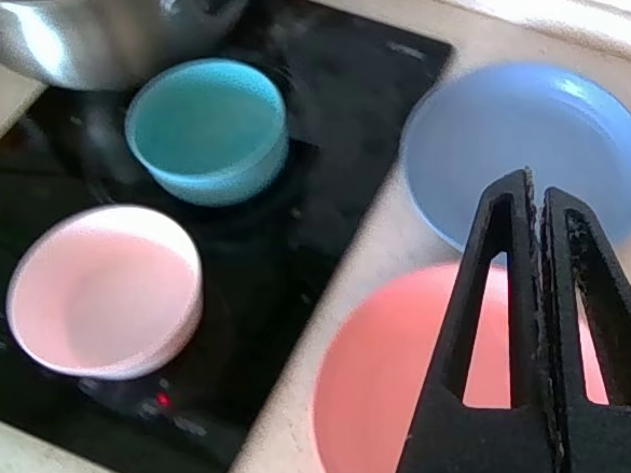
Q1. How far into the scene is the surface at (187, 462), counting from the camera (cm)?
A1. The surface at (187, 462) sits about 48.6 cm away.

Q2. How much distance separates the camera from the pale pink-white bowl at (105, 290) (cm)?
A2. About 54.4 cm.

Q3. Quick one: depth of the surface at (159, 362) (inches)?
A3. The surface at (159, 362) sits about 20.0 in away.

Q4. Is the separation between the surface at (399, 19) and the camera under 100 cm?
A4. Yes

